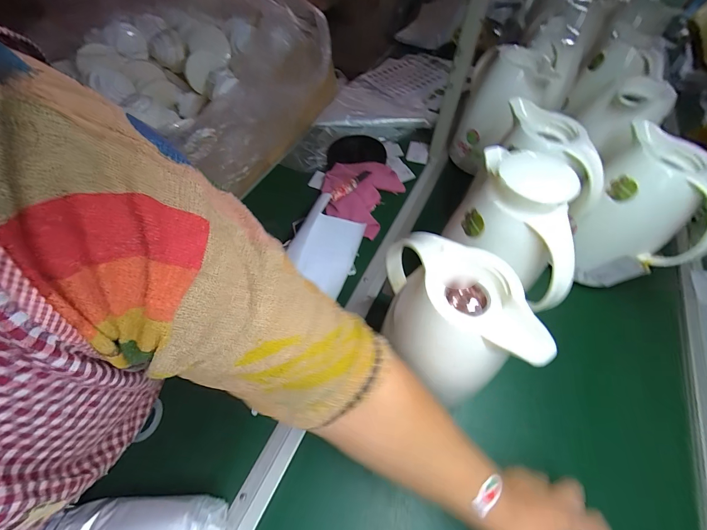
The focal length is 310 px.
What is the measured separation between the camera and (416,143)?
0.80m

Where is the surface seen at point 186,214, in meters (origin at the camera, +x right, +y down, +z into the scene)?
(-0.091, -0.027, 0.170)

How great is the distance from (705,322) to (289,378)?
0.75 m

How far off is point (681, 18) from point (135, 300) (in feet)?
6.76

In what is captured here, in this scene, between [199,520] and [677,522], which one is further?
[677,522]

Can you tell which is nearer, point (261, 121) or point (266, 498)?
point (266, 498)

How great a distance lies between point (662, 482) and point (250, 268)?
2.134 feet

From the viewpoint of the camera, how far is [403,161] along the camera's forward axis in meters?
0.77

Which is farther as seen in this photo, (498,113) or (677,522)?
(498,113)

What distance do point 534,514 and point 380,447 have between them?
0.581 feet

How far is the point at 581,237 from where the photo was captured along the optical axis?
0.51 m

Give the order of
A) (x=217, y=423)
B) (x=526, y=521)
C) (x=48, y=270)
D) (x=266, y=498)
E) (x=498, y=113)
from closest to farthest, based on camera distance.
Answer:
(x=48, y=270) → (x=526, y=521) → (x=266, y=498) → (x=217, y=423) → (x=498, y=113)

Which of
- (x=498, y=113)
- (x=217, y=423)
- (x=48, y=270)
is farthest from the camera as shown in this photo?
(x=498, y=113)

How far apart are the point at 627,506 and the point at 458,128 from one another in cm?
73.9

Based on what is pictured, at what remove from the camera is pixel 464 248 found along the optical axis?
33.2cm

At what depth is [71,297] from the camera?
0.463 feet

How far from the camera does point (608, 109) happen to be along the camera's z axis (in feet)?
1.89

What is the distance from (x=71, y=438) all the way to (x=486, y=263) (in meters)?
0.38

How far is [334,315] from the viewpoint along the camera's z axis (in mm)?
254

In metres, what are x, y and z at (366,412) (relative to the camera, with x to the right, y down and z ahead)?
(0.011, 0.124, 0.261)

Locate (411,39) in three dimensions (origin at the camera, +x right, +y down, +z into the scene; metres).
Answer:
(0.215, -0.829, 1.142)

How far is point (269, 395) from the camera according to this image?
23.3cm

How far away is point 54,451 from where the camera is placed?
0.729 feet
